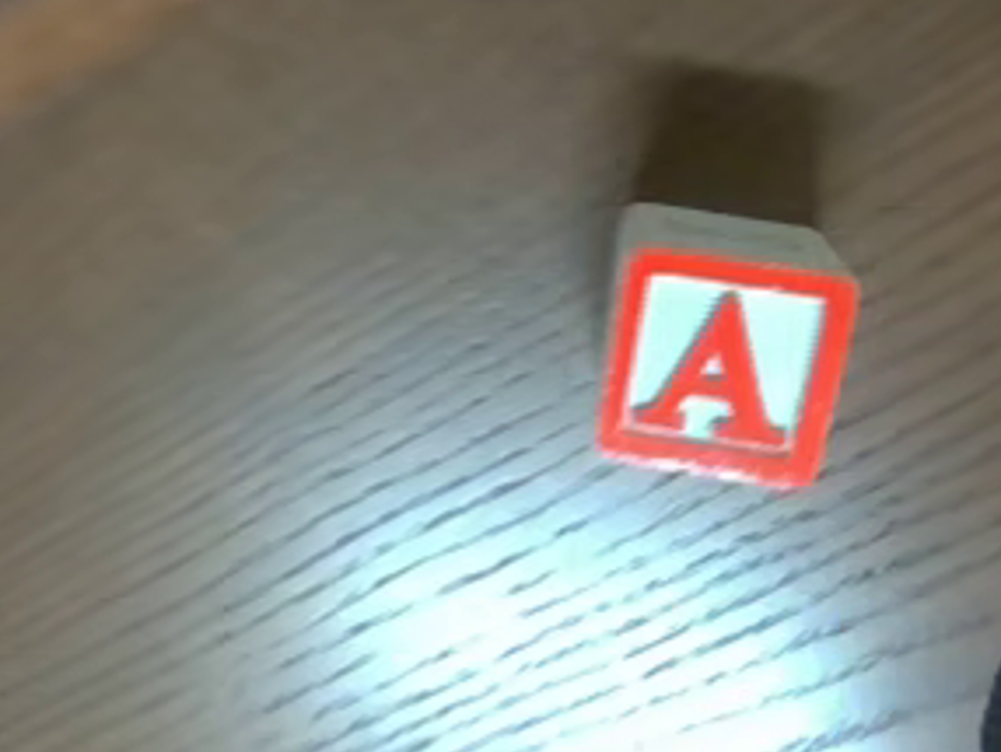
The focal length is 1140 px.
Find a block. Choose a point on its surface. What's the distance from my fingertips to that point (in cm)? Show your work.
Where the fingertips would meet: at (435, 744), depth ≈ 9.5 cm
Block: at (740, 292), depth ≈ 14.6 cm
Forward = object depth - fingertip depth = 14.6 - 9.5 = 5.1 cm
Right of the fingertips ≈ 3.9 cm
Down from the fingertips ≈ -3.9 cm
Total distance = sqrt(forward^2 + right^2 + down^2) = sqrt(5.1^2 + 3.9^2 + (-3.9)^2) = 7.5 cm
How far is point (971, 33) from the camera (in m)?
0.159
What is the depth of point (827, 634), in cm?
19.0
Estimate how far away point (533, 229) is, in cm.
17.7
